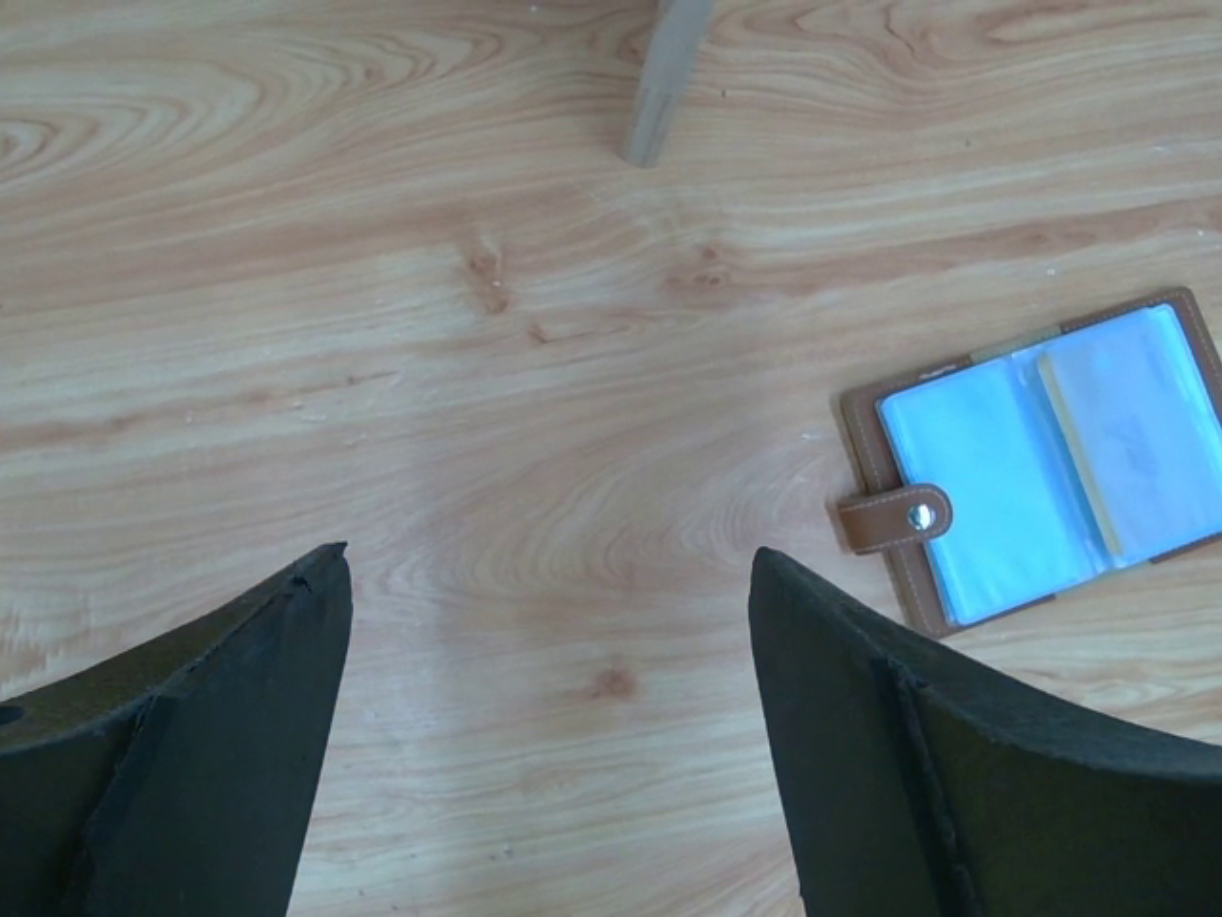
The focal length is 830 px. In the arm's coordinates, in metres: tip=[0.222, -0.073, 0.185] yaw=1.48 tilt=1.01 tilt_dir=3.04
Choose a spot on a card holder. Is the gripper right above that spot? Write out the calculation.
Card holder: pixel (1056, 453)
Where the gripper would land: (542, 565)
Error right in the image ≈ 0.205 m
Error up in the image ≈ 0.046 m
Image right, in the arm's axes = (cos(yaw), sin(yaw)) = (cos(1.48), sin(1.48)) = (0.091, 0.996)
Image up, in the arm's axes = (-sin(yaw), cos(yaw)) = (-0.996, 0.091)
Move = error right × image right + error up × image up = 0.205 × (0.091, 0.996) + 0.046 × (-0.996, 0.091) = (-0.027, 0.208) m
Goal = tip + move = (0.222, -0.073) + (-0.027, 0.208) = (0.195, 0.135) m
Length of the move = √((-0.027)² + 0.208²) = 0.210 m
Lined up (within 0.02 m)? 0.210 ≥ 0.02, so no
